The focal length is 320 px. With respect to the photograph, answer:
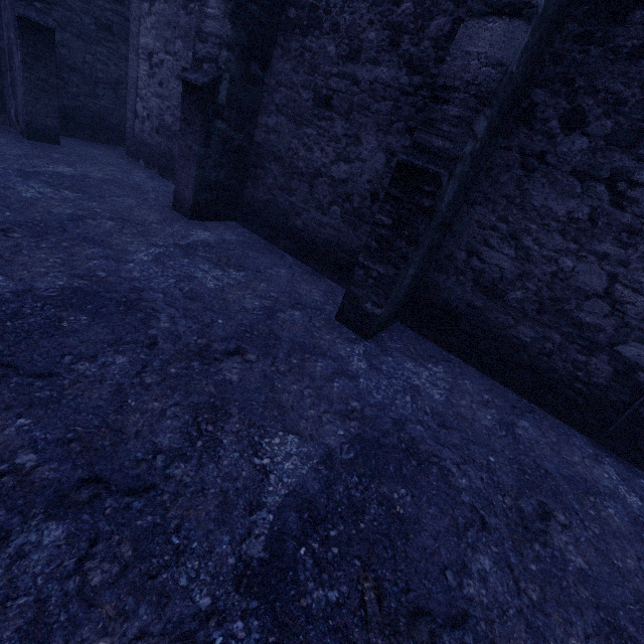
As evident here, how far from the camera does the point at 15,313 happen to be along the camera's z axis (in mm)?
2883

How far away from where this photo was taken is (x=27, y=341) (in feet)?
8.77

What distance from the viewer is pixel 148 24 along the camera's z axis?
7.32 metres

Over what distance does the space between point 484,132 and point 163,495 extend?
4644mm

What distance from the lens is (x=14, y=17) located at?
6.23 metres

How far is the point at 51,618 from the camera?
4.77ft

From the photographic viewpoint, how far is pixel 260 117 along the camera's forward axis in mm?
6172

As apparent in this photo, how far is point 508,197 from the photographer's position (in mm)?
4234

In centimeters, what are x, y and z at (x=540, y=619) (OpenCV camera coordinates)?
(147, 199, 216)

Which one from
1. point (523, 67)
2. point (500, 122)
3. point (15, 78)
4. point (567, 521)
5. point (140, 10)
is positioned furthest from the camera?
point (140, 10)

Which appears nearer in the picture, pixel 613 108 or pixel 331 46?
pixel 613 108

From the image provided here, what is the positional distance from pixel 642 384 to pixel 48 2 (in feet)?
39.7

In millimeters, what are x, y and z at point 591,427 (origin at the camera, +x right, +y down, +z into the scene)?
(3598, 1406, 4305)

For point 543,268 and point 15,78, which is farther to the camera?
point 15,78

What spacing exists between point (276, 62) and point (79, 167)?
466cm

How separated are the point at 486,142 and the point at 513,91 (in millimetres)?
539

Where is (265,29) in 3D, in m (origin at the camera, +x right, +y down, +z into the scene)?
(-0.97, -4.97, 5.47)

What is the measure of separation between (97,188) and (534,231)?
24.4 ft

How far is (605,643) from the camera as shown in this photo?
7.09ft

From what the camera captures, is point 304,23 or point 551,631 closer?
point 551,631

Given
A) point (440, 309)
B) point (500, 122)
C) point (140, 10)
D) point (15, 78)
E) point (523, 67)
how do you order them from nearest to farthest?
point (523, 67), point (500, 122), point (440, 309), point (15, 78), point (140, 10)

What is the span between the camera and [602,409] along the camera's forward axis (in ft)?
13.8

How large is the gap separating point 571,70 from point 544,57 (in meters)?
0.34
